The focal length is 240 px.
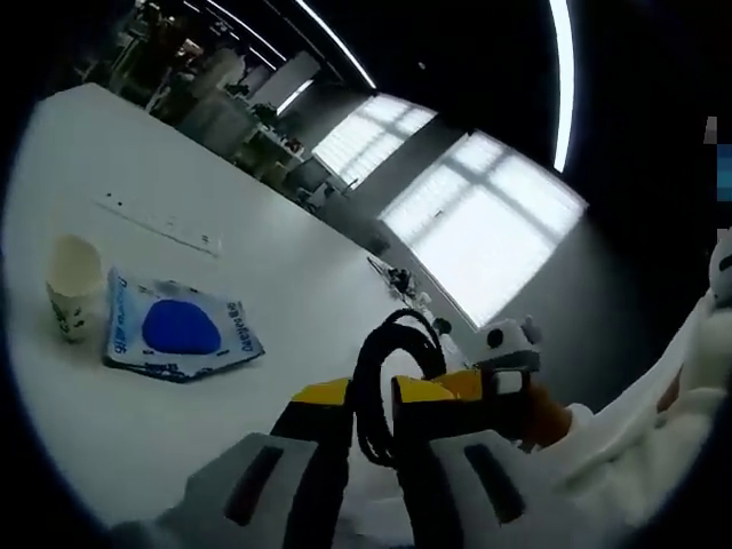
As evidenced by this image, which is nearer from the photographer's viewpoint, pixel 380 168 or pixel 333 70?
pixel 380 168

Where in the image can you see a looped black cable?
[383,366]

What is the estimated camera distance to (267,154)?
3139mm

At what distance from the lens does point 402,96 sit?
10.922 ft

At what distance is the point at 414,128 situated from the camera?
10.095 feet

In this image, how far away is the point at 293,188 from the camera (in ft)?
9.06

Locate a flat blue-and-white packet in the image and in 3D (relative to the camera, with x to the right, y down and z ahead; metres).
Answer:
(177,332), at (-0.228, 0.071, 0.205)

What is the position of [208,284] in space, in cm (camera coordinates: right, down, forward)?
(-26.4, 2.1, 32.0)

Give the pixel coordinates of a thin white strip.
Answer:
(160, 223)

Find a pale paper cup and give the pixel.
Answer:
[71,287]

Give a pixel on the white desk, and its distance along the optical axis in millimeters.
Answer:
[285,276], 543 millimeters

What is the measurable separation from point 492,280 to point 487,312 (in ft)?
1.01

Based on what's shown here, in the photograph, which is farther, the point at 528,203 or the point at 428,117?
the point at 428,117

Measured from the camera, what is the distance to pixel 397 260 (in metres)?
2.60

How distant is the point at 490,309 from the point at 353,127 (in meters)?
3.62

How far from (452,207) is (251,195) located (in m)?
2.22

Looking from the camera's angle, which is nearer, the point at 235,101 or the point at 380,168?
the point at 235,101

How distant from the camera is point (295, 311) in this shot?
0.47m

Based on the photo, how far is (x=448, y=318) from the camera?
2149 mm

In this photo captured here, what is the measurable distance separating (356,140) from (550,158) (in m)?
2.94

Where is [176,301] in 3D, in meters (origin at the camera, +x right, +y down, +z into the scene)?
(-0.251, 0.038, 0.229)

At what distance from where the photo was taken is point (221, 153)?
1.14 metres
